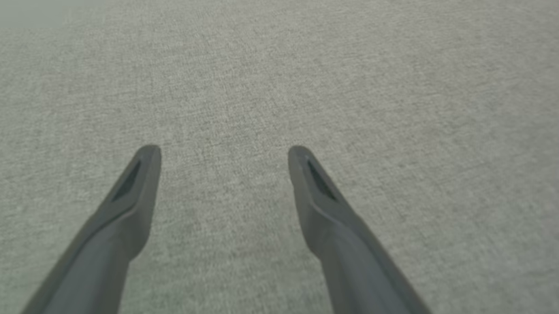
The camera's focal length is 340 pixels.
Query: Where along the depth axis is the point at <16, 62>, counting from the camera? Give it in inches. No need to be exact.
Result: ~7 inches.
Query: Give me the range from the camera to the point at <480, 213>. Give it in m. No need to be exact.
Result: ~0.13 metres.
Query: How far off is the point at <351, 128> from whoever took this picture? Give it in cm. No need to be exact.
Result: ~15 centimetres.
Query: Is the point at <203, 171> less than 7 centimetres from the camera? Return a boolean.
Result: False
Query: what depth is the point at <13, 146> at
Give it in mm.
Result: ~138 millimetres.
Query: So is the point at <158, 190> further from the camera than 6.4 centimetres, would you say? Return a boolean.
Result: True
